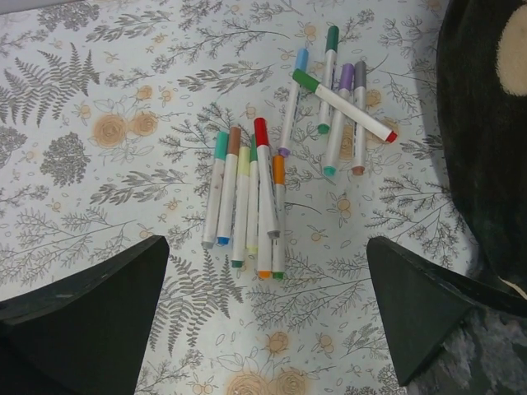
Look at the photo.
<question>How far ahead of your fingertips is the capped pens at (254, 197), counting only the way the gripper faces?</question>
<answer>The capped pens at (254, 197): 14.8cm.</answer>
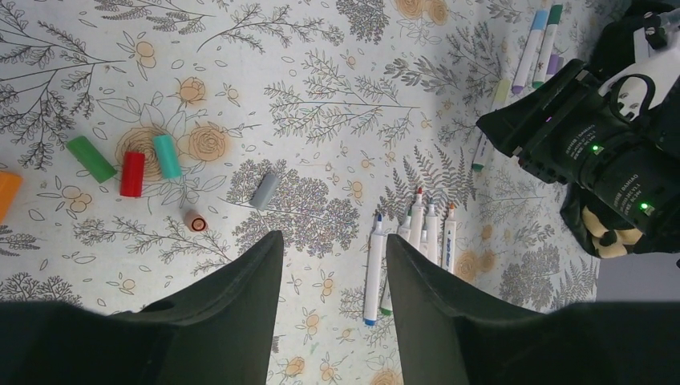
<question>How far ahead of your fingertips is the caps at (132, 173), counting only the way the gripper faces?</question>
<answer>The caps at (132, 173): 7.7cm.</answer>
